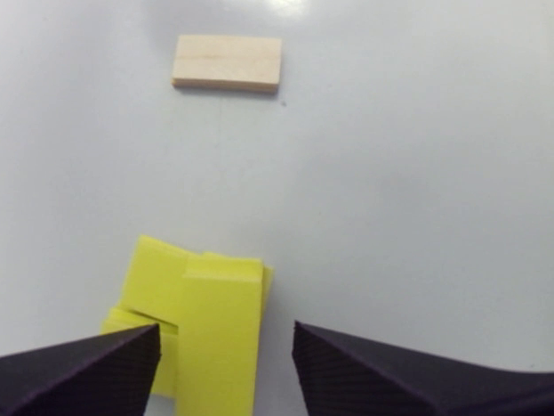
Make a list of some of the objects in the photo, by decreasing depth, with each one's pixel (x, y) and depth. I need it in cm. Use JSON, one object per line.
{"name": "wooden block", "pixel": [244, 63], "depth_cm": 13.9}
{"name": "yellow block", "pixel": [118, 319], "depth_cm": 12.6}
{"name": "yellow block", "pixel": [152, 285], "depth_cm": 12.4}

